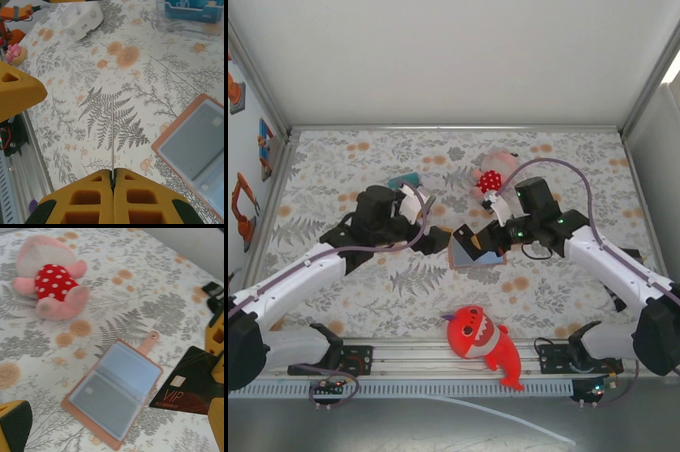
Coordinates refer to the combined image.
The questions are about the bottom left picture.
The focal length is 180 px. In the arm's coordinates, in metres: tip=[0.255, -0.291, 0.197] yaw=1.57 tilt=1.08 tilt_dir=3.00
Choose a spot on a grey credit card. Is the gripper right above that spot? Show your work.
Grey credit card: at (103, 403)
Spot straight below the gripper: (86, 446)
Error right in the image ~ 0.021 m
Error up in the image ~ 0.056 m
Image right, in the arm's axes = (cos(yaw), sin(yaw)) = (cos(1.57), sin(1.57)) = (0.001, 1.000)
Image up, in the arm's axes = (-sin(yaw), cos(yaw)) = (-1.000, 0.001)
Move = error right * image right + error up * image up = 0.021 * (0.001, 1.000) + 0.056 * (-1.000, 0.001) = (-0.056, 0.021) m
New position = tip + move = (0.255, -0.291) + (-0.056, 0.021) = (0.199, -0.270) m
Distance to move = sqrt((-0.056)**2 + 0.021**2) = 0.060 m
Lined up (within 0.02 m)? 0.060 >= 0.02, so no
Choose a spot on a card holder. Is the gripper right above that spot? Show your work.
Card holder: at (115, 391)
Spot straight below the gripper: (86, 446)
Error right in the image ~ 0.039 m
Error up in the image ~ 0.075 m
Image right, in the arm's axes = (cos(yaw), sin(yaw)) = (cos(1.57), sin(1.57)) = (0.001, 1.000)
Image up, in the arm's axes = (-sin(yaw), cos(yaw)) = (-1.000, 0.001)
Move = error right * image right + error up * image up = 0.039 * (0.001, 1.000) + 0.075 * (-1.000, 0.001) = (-0.075, 0.039) m
New position = tip + move = (0.255, -0.291) + (-0.075, 0.039) = (0.180, -0.252) m
Distance to move = sqrt((-0.075)**2 + 0.039**2) = 0.085 m
Lined up (within 0.02 m)? 0.085 >= 0.02, so no
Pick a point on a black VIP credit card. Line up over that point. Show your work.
Black VIP credit card: at (192, 386)
Spot straight below the gripper: (86, 446)
Error right in the image ~ 0.063 m
Error up in the image ~ 0.025 m
Image right, in the arm's axes = (cos(yaw), sin(yaw)) = (cos(1.57), sin(1.57)) = (0.001, 1.000)
Image up, in the arm's axes = (-sin(yaw), cos(yaw)) = (-1.000, 0.001)
Move = error right * image right + error up * image up = 0.063 * (0.001, 1.000) + 0.025 * (-1.000, 0.001) = (-0.025, 0.063) m
New position = tip + move = (0.255, -0.291) + (-0.025, 0.063) = (0.230, -0.228) m
Distance to move = sqrt((-0.025)**2 + 0.063**2) = 0.068 m
Lined up to begin with (within 0.02 m)? 0.068 >= 0.02, so no
